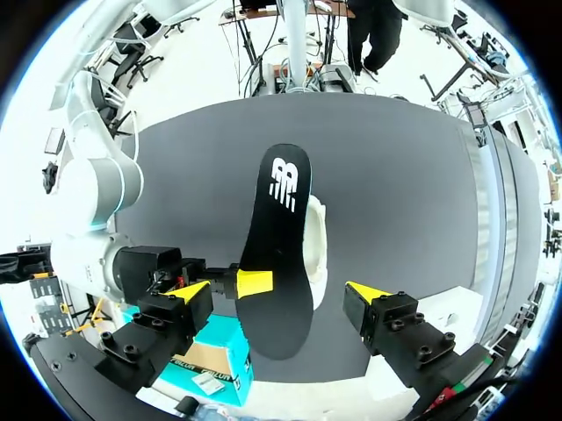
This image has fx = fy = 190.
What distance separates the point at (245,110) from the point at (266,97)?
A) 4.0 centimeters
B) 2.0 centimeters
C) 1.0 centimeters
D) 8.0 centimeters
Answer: D
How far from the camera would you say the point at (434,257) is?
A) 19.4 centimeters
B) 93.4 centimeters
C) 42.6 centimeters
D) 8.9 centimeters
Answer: C
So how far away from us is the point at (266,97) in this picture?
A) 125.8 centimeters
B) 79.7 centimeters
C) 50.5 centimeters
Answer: C
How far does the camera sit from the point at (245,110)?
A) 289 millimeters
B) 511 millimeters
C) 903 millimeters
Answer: B
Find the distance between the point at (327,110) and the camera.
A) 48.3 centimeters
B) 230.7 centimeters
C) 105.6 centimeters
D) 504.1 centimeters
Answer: A
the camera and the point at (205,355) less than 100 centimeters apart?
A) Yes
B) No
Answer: A
